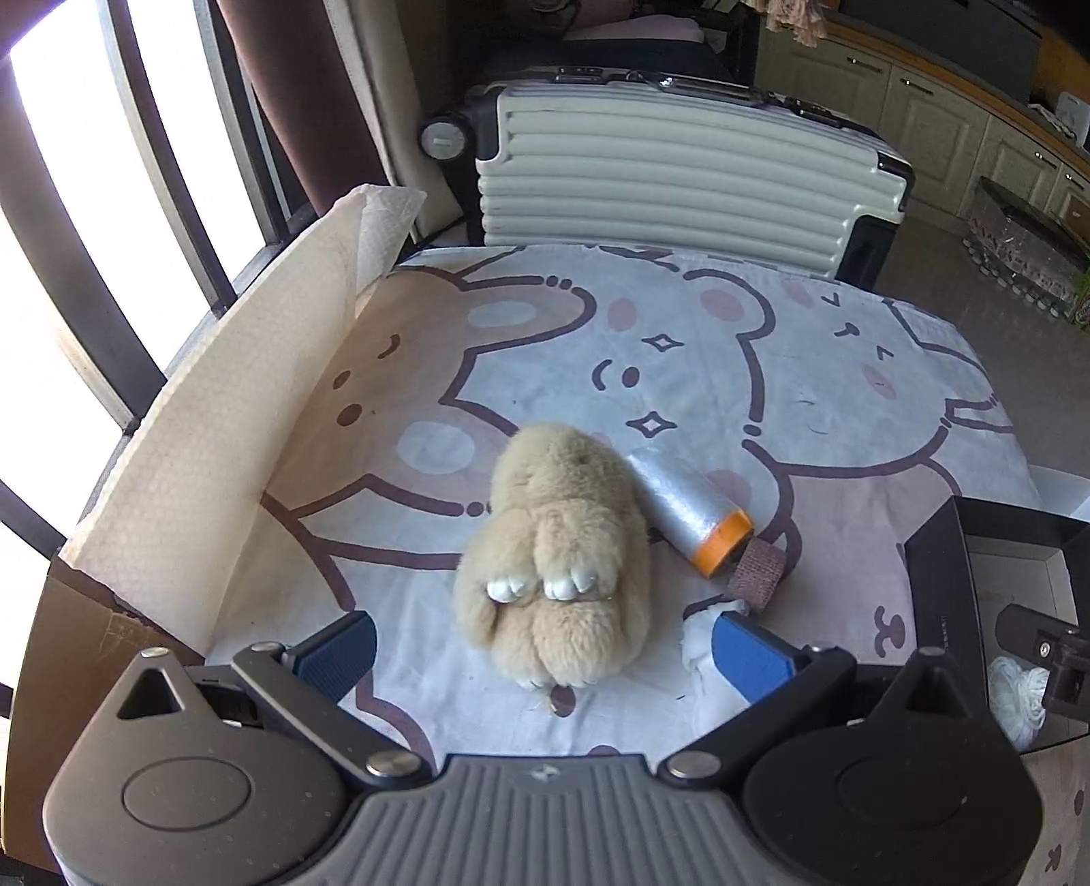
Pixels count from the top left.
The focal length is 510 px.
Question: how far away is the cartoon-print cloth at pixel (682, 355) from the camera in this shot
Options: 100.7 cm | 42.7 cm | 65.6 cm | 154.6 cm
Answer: 42.7 cm

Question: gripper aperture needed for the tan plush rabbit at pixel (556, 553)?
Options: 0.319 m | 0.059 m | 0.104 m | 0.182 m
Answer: 0.104 m

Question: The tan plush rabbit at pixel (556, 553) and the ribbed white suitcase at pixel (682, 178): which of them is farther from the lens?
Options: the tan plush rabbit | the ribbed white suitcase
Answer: the ribbed white suitcase

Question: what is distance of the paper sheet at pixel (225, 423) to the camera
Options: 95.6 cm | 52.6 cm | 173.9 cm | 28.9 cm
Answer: 28.9 cm

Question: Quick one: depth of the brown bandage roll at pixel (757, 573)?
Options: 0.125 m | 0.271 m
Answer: 0.271 m

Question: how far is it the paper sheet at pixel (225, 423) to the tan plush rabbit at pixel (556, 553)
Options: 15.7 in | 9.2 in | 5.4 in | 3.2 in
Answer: 9.2 in

